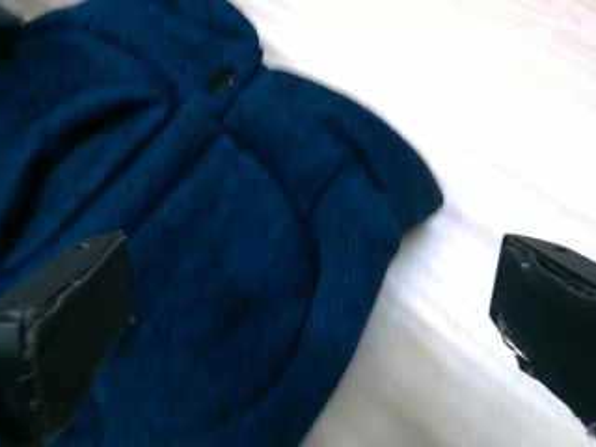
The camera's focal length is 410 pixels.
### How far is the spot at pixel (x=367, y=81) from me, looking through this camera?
0.17 m

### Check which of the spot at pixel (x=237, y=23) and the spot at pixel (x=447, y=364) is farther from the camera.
the spot at pixel (x=237, y=23)

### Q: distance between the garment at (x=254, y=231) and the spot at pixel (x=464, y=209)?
0.07 m

